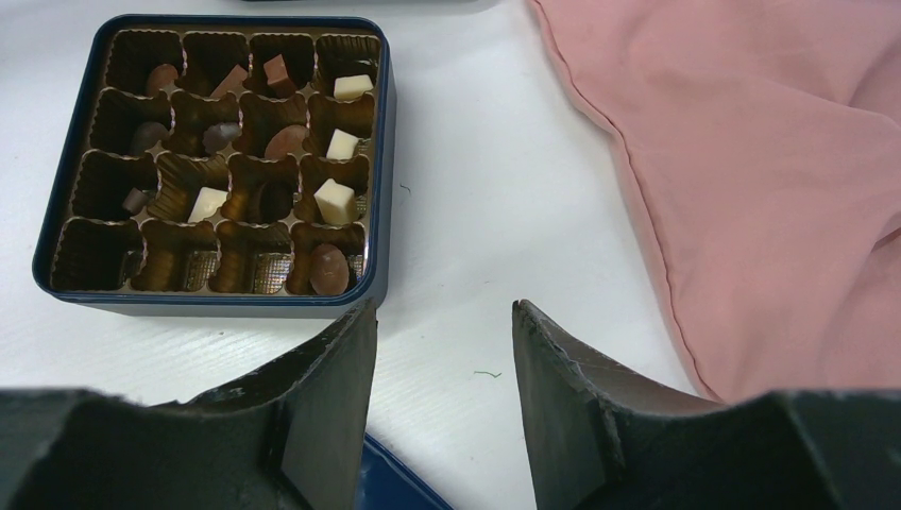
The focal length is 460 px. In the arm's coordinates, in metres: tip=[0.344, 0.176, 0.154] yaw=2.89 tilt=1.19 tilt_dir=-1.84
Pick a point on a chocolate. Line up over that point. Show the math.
Chocolate: pixel (329, 270)
Where the gripper would land: (437, 351)
Gap right in the picture ≈ -0.066 m
Gap up in the picture ≈ 0.046 m
Picture right, in the arm's axes = (cos(yaw), sin(yaw)) = (cos(2.89), sin(2.89)) = (-0.969, 0.249)
Picture up, in the arm's axes = (-sin(yaw), cos(yaw)) = (-0.249, -0.969)
Move = gap right × picture right + gap up × picture up = -0.066 × (-0.969, 0.249) + 0.046 × (-0.249, -0.969) = (0.052, -0.061) m
New position = tip + move = (0.344, 0.176) + (0.052, -0.061) = (0.396, 0.115) m
Length of the move = √(0.052² + (-0.061)²) = 0.080 m
Lined up already (within 0.02 m)? 0.080 ≥ 0.02, so no
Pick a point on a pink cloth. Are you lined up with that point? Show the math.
Pink cloth: pixel (740, 90)
Where the gripper would land: (437, 351)
Gap right in the picture ≈ 0.199 m
Gap up in the picture ≈ 0.166 m
Picture right, in the arm's axes = (cos(yaw), sin(yaw)) = (cos(2.89), sin(2.89)) = (-0.969, 0.249)
Picture up, in the arm's axes = (-sin(yaw), cos(yaw)) = (-0.249, -0.969)
Move = gap right × picture right + gap up × picture up = 0.199 × (-0.969, 0.249) + 0.166 × (-0.249, -0.969) = (-0.234, -0.111) m
New position = tip + move = (0.344, 0.176) + (-0.234, -0.111) = (0.110, 0.065) m
Length of the move = √((-0.234)² + (-0.111)²) = 0.259 m
Lined up (within 0.02 m)? 0.259 ≥ 0.02, so no
